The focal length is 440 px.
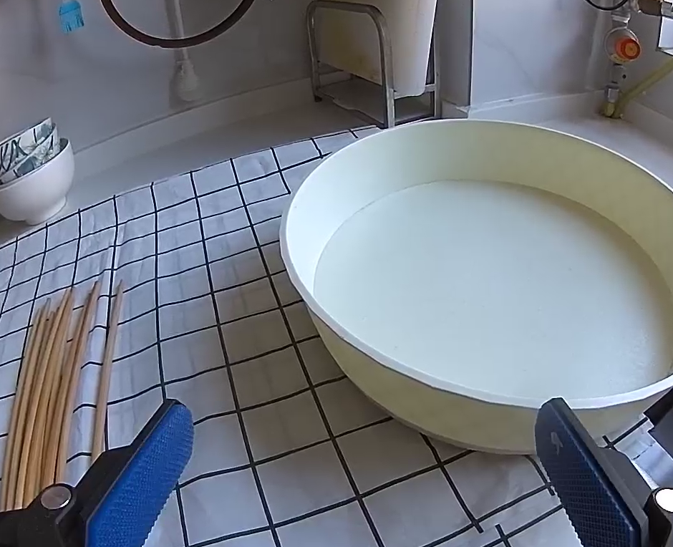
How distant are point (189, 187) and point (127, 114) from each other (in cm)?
23.0

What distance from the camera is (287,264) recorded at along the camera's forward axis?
22.6 centimetres

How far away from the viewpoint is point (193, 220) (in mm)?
422

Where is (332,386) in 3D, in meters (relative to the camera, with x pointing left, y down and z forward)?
(0.003, 0.068, 0.259)

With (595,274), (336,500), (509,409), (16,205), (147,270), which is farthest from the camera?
(16,205)

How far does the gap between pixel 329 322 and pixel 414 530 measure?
0.361 ft

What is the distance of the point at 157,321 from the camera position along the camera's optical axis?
12.50 inches

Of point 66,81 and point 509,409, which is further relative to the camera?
point 66,81

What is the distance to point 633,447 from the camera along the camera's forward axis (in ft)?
0.641

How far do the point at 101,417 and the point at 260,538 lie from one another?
0.453 feet

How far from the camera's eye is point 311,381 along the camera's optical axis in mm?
264

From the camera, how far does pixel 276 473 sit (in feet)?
0.709

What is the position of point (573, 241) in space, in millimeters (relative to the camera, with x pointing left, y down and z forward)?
(-183, -27, 307)

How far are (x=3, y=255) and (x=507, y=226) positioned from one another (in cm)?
53.7

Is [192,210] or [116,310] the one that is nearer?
[116,310]

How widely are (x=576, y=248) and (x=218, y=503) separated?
30.1 cm

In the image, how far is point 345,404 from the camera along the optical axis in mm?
248

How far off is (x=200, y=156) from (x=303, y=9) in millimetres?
273

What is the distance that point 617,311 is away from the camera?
25.0 cm

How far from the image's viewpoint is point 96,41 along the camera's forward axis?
1.561ft

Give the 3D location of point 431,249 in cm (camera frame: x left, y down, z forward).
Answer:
(-6.9, -1.8, 31.5)

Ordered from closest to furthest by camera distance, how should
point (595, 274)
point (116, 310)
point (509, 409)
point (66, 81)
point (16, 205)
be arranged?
1. point (509, 409)
2. point (595, 274)
3. point (116, 310)
4. point (16, 205)
5. point (66, 81)

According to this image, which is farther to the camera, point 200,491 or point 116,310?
point 116,310
